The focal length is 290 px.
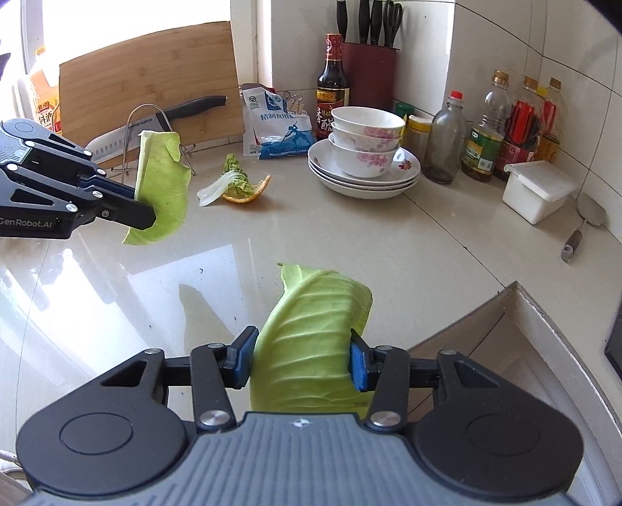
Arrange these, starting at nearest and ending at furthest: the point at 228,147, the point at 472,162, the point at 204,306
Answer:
1. the point at 204,306
2. the point at 472,162
3. the point at 228,147

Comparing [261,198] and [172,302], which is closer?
[172,302]

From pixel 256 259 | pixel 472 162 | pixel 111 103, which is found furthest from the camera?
pixel 472 162

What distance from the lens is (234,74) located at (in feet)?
1.464

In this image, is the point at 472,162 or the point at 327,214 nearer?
the point at 327,214

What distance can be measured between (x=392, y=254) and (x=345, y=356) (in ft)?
0.802

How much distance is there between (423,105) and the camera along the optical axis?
48.1 centimetres

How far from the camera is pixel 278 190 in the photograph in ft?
1.442

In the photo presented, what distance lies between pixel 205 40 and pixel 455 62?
467 mm

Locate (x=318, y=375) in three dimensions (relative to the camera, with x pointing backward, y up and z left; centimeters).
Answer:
(-11.2, -4.4, -0.7)

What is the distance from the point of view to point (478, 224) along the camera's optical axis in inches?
15.38

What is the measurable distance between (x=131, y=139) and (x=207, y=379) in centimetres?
50.7

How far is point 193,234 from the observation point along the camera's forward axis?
36.2cm

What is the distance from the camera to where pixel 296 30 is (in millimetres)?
462

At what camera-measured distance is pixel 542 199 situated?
0.355m

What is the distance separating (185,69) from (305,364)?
0.542 meters

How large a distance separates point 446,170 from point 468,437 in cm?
51.5

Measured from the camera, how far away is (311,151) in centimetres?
44.3

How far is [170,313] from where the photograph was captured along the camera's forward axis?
0.901 ft

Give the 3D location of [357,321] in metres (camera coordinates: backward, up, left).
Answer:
(-0.134, -0.025, -0.026)

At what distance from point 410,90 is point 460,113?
0.158 m

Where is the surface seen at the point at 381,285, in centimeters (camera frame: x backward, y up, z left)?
(-30.2, -1.9, -8.5)

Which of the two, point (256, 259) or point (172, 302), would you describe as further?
point (256, 259)
